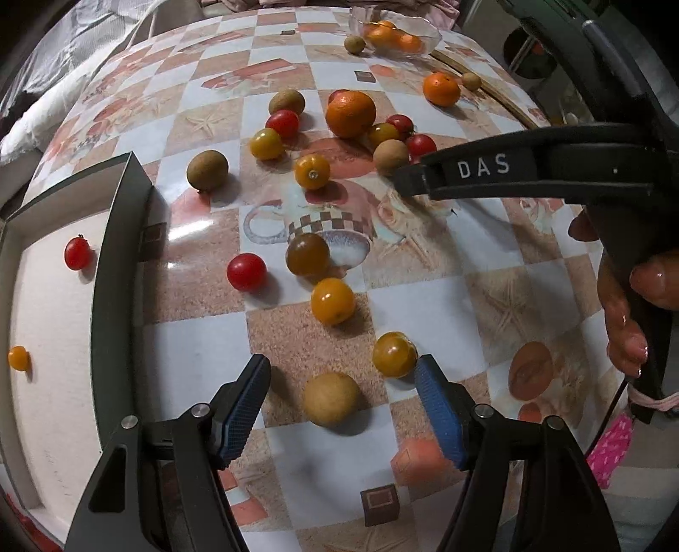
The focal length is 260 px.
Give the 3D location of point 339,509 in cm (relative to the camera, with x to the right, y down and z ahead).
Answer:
(-0.1, 11.8, 10.4)

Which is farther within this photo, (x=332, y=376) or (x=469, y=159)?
(x=332, y=376)

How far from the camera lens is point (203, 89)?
17.3cm

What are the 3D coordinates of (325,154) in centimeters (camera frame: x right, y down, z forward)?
(-1.2, -9.4, 16.4)

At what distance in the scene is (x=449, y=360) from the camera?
138mm

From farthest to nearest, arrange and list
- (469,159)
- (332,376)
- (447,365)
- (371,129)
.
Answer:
(371,129), (447,365), (332,376), (469,159)

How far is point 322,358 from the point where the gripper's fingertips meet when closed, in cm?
1.0

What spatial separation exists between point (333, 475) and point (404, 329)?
0.290ft

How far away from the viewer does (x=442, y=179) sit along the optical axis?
81mm

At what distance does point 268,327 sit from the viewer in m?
0.13

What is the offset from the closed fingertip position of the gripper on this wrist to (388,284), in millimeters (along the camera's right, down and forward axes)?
(26, -38, 14)

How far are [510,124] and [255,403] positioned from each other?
0.37m

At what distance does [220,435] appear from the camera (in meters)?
0.06

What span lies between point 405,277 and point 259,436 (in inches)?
4.64

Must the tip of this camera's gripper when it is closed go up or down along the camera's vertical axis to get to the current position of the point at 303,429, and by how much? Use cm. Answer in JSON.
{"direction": "down", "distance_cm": 3.5}

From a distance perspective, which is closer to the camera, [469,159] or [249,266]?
[469,159]

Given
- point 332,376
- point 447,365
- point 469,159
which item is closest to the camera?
point 469,159

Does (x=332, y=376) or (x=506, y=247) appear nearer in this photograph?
(x=332, y=376)

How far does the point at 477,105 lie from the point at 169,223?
332 mm

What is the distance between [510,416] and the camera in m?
0.13

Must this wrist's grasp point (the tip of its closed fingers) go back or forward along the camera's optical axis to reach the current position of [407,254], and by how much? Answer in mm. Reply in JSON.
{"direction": "forward", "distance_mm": 21}

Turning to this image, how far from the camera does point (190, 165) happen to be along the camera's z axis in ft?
0.41

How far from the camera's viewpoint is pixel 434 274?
0.15m

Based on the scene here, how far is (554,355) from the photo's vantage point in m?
0.15

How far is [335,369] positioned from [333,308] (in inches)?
1.28

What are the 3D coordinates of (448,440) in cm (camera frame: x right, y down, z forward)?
(3.5, 5.0, 7.1)

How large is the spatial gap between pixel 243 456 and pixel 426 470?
3.93 inches
